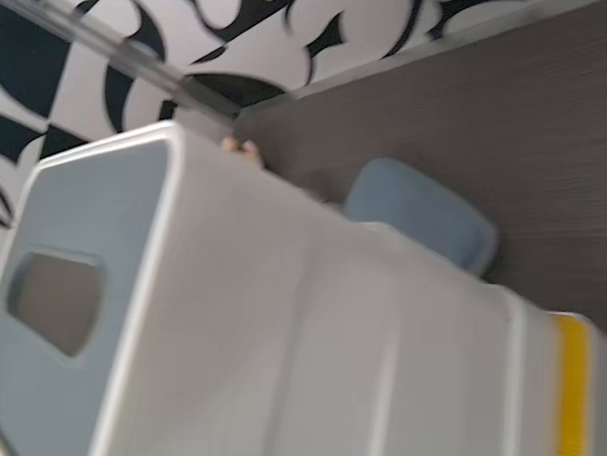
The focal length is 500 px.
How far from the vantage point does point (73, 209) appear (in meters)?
0.195

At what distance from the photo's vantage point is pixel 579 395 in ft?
1.083

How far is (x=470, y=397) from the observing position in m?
0.265

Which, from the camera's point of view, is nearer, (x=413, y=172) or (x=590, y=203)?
(x=590, y=203)

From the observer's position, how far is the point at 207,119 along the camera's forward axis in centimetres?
88.8

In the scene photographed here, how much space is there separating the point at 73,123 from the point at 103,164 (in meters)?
0.623

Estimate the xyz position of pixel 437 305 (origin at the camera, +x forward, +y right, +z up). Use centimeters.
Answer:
(24.6, 6.1, -3.4)

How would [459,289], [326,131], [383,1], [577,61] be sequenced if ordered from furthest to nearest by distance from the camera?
[326,131]
[383,1]
[577,61]
[459,289]

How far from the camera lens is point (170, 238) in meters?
0.141

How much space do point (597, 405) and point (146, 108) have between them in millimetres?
718

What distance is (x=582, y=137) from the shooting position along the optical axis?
472 millimetres

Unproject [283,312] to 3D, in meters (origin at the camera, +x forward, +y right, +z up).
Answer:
(0.174, -0.008, -0.027)

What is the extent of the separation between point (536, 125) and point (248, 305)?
433 millimetres

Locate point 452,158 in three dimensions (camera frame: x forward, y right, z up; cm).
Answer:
(56.1, 15.5, 7.0)

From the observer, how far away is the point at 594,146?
46.3 cm

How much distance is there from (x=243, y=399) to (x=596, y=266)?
373mm

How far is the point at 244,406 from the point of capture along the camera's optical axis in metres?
0.162

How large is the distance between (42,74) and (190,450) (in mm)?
708

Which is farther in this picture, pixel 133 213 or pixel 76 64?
pixel 76 64

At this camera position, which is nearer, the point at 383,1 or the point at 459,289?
the point at 459,289

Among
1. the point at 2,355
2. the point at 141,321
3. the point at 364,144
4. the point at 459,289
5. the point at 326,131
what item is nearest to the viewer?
the point at 141,321

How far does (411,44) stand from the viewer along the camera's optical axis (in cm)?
65.1

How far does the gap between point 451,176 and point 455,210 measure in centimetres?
7.4
